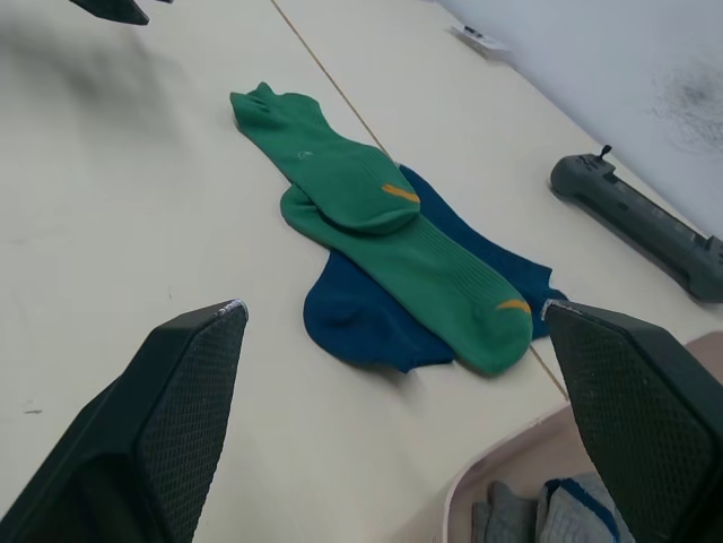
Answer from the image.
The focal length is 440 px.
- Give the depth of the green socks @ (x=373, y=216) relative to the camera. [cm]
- 33.1 cm, roughly.
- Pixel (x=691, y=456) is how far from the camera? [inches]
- Roughly 2.3 in.
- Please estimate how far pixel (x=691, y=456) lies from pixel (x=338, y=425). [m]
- Roughly 0.189 m.
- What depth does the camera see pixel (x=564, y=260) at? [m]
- Its depth is about 0.421 m.
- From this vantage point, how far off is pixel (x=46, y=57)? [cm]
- 35.6 cm from the camera.
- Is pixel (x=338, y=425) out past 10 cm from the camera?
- yes
